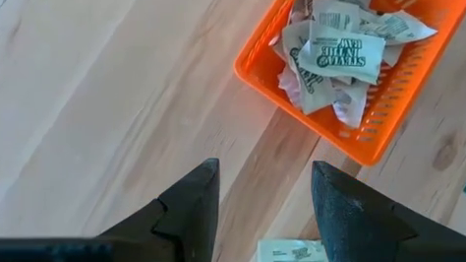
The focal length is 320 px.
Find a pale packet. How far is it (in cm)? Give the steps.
Location: (344, 54)
Opposite edges: (308, 46), (379, 63)
Apparent size = sqrt((379 - 308)^2 + (63 - 46)^2) = 73 px
True size: about 5.1 cm
Depth = focal length * true size / apparent size = 320 * 5.1 / 73 = 22.4 cm
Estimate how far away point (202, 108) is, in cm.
24.5
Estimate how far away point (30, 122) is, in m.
0.22
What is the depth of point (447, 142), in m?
0.28
